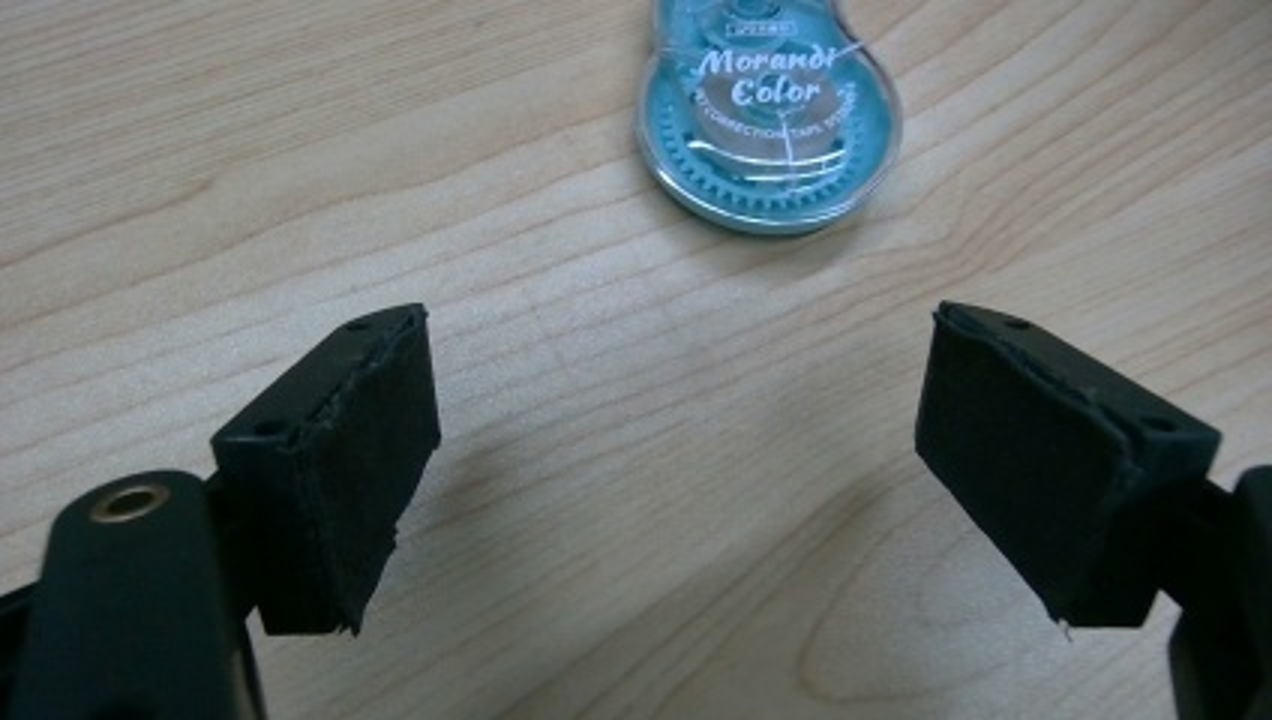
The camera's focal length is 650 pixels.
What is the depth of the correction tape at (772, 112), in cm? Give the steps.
Physical size ≈ 5.0 cm
Edges: (640, 118), (898, 118)
Size in pixels = 898 − 640 = 258 px
Depth = focal length × physical size ÷ size in pixels = 650 × 5.0 ÷ 258 = 12.6 cm
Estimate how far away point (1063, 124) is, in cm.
14.3
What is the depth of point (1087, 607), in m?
0.070
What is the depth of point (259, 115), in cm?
13.5
